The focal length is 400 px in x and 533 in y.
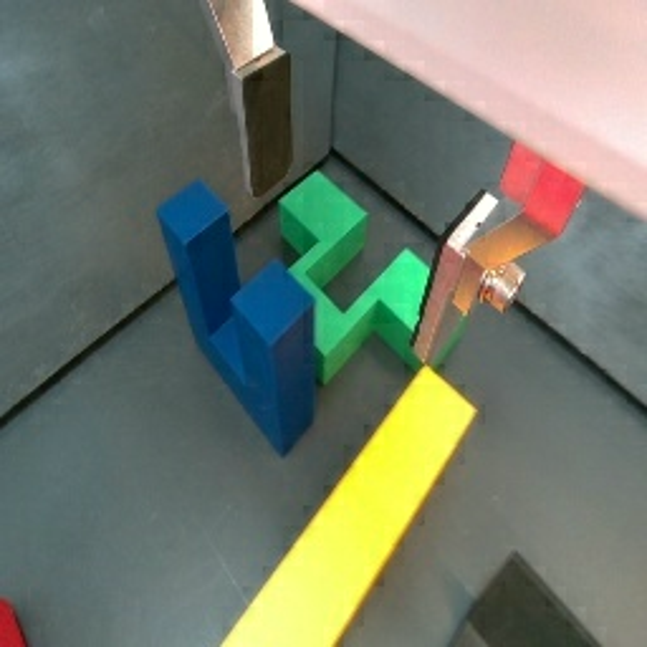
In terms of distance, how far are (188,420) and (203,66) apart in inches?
8.59

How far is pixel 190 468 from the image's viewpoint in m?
0.259

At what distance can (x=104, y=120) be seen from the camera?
289mm

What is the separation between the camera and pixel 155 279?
31.7cm

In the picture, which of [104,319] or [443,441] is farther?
[104,319]

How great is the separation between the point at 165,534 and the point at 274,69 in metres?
0.210

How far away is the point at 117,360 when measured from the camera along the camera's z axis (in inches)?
11.67

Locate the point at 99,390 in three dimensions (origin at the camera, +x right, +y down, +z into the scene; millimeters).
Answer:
(-156, 35, 285)

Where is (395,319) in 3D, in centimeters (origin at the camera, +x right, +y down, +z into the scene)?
(5.7, -0.4, 28.4)

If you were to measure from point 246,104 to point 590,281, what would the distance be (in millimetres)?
283

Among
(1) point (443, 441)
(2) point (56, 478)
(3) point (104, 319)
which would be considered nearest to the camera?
(1) point (443, 441)

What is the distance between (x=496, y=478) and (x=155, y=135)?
12.34 inches

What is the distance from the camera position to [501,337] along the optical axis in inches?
12.19

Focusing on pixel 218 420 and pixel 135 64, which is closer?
pixel 218 420

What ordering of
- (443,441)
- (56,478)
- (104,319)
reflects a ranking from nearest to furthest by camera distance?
(443,441), (56,478), (104,319)

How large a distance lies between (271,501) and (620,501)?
224 mm

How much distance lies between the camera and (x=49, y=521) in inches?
9.56

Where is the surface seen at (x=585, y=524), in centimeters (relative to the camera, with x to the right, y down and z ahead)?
(16.9, 9.3, 24.6)

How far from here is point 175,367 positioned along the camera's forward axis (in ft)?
0.963

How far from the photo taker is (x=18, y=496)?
0.819 ft

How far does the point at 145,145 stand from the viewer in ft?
1.004

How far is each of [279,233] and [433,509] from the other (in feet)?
0.702

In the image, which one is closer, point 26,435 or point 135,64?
point 26,435
